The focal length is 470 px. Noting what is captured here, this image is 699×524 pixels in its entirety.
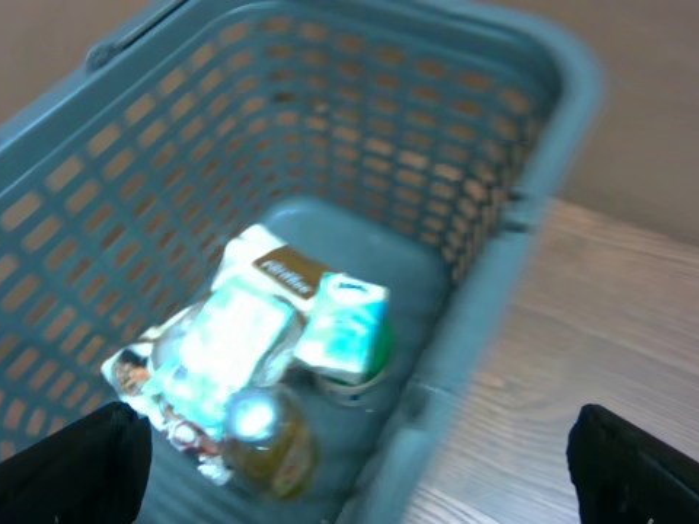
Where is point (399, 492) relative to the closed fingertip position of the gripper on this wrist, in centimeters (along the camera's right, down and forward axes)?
(1.9, 4.5, 6.6)

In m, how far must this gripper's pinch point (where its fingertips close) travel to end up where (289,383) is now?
0.357

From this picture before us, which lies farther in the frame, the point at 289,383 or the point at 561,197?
the point at 561,197

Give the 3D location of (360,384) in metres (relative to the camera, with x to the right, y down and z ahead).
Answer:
(0.008, 0.092, 0.353)

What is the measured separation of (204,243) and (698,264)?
0.544 meters

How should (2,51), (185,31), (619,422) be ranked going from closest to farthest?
1. (619,422)
2. (185,31)
3. (2,51)

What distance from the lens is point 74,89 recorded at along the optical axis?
29.7cm

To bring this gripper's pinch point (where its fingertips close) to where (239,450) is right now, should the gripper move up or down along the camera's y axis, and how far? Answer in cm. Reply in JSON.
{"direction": "down", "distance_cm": 7.8}

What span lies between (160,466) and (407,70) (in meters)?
0.386

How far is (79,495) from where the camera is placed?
0.247ft

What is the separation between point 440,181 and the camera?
1.420ft

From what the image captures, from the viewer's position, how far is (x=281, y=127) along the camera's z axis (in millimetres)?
472

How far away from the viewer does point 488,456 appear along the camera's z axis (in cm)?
42.9

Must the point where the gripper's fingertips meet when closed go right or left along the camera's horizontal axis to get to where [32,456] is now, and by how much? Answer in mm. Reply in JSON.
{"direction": "left", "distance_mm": 45}

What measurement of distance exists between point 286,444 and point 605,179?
1.561ft

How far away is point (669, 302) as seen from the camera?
0.512 m

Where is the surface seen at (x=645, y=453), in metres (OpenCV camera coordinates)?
(0.045, 0.029, 0.072)

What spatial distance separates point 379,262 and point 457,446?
19.7 centimetres

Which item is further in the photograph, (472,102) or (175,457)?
(175,457)

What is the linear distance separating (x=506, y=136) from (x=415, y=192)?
0.402 ft

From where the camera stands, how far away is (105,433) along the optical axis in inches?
3.21

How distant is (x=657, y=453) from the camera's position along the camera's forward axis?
72mm

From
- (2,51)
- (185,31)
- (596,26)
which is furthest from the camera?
(596,26)

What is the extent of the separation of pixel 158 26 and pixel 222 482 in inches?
14.02

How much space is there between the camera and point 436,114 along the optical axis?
38.5 cm

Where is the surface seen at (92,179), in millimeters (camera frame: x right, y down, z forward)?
(-180, -58, 328)
